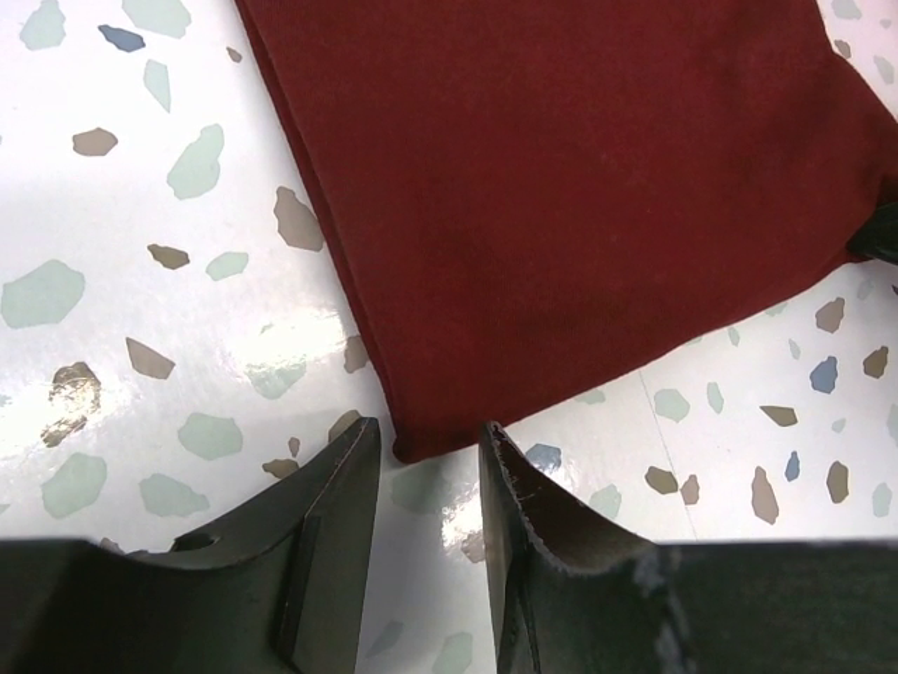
Query: Checking alignment with the maroon cloth at pixel (559,188): does the arm go left or right?
1) left
2) right
Result: 2) right
